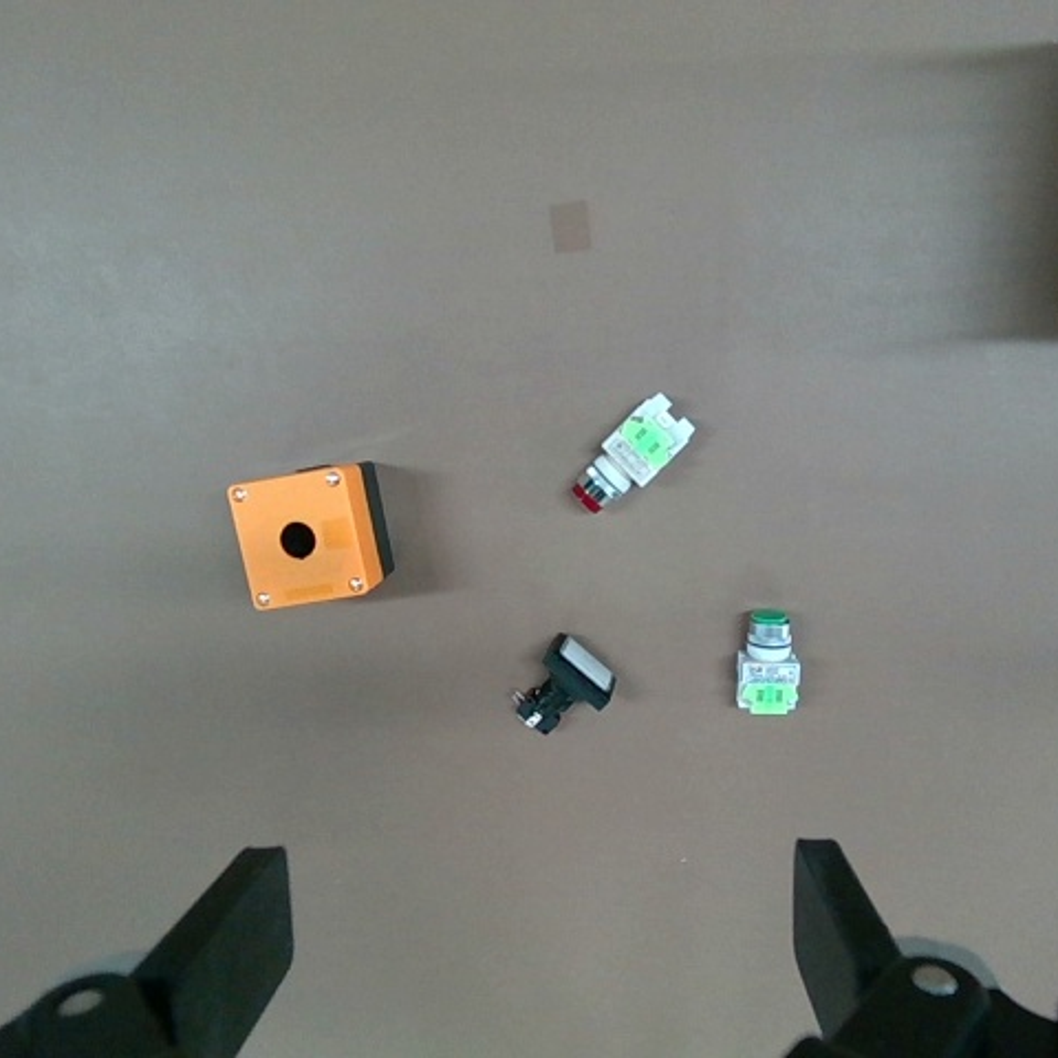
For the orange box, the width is three inches.
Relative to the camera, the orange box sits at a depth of twenty inches.
